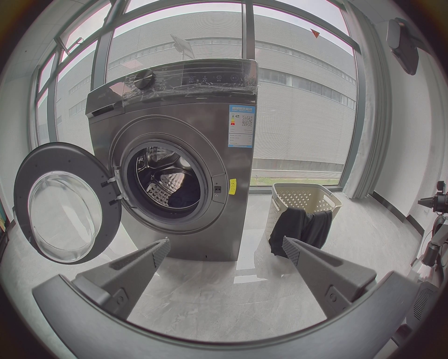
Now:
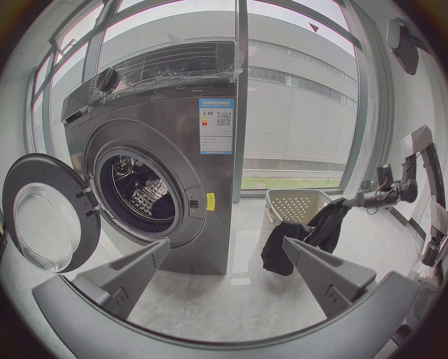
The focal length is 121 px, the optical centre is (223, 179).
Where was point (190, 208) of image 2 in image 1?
[214, 193]
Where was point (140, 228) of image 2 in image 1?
[161, 215]
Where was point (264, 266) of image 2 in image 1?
[272, 251]
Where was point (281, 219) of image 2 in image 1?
[286, 206]
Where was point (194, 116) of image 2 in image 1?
[224, 118]
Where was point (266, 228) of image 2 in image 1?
[273, 217]
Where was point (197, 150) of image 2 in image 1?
[225, 144]
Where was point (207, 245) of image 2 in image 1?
[224, 228]
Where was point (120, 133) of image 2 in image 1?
[156, 127]
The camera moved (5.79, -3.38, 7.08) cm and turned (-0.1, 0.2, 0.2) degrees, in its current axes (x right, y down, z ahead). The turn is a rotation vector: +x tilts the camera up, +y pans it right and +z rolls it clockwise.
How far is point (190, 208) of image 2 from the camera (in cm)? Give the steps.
In image 1: (214, 193)
Lens distortion: small
Without the rotation = (214, 193) rotated by (0.1, -0.2, -0.2) degrees = (214, 193)
Shift in x = 214 - 190 = 24 px
Pixels from centre = 214 - 223 = -9 px
Depth = (focal length · move right - pixels from centre · move ahead) / shift = (121 · 5.79 - (-9) · 7.08) / 24 = (700.59 - (-63.72)) / 24 = 764.31 / 24 = 31.8 cm
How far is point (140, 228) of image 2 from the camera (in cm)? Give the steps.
In image 1: (161, 215)
Lens distortion: too large to triangulate
Depth ≈ 38.4 cm
